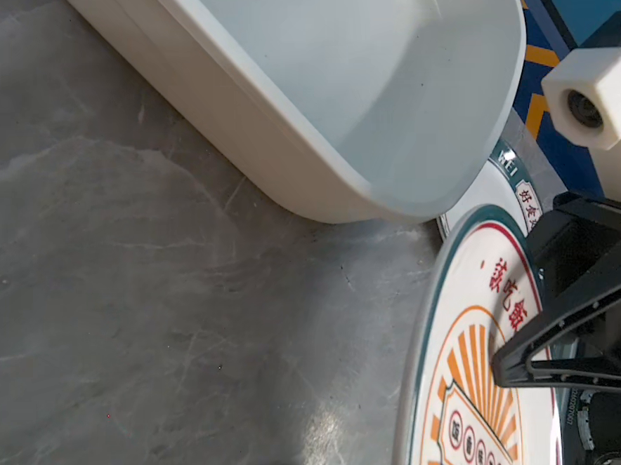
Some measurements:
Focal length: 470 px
Which is more close to camera, the spot at pixel (167, 262) or the spot at pixel (496, 27)?
the spot at pixel (167, 262)
Which is more close to camera, the spot at pixel (293, 388) or the spot at pixel (15, 402)?
the spot at pixel (15, 402)
Which is more close to camera, the spot at pixel (177, 85) or the spot at pixel (38, 355)?
the spot at pixel (38, 355)
Depth estimate for the spot at pixel (75, 160), please. (Unit: millimeters)
roughly 260 millimeters
Could you tell me how far apart the spot at pixel (496, 27) and the spot at pixel (167, 262) really are (millimeters)?
roughly 333 millimeters
How far is the spot at pixel (177, 85) located from the spot at pixel (15, 402) (millimeters)?
roughly 153 millimeters
If you stretched a string from the spot at pixel (38, 355) straight to the spot at pixel (75, 160), how long would it be (millimeters)?
roughly 89 millimeters
